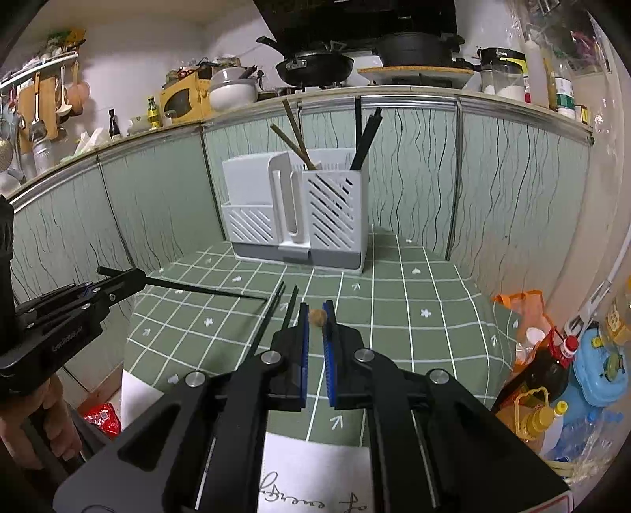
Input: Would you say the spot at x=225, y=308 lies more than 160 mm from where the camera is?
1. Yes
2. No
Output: 1.
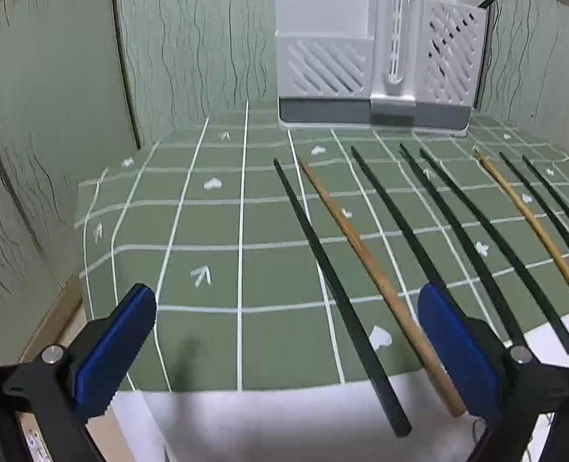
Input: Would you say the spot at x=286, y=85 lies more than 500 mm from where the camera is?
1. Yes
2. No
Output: 2.
